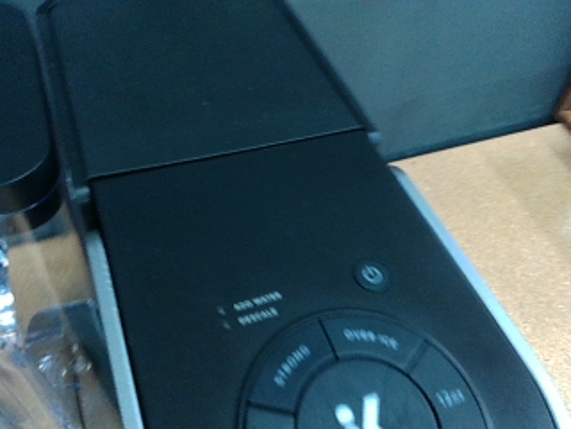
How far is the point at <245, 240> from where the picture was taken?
18.1 centimeters
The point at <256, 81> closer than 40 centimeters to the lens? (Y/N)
Y
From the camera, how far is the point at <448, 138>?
70.8 centimeters
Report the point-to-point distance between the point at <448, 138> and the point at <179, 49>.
52.6 centimeters
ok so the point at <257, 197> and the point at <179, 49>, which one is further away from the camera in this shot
the point at <179, 49>
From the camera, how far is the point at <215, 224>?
18.5 centimeters
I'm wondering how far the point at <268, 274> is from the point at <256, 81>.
10.0 centimeters
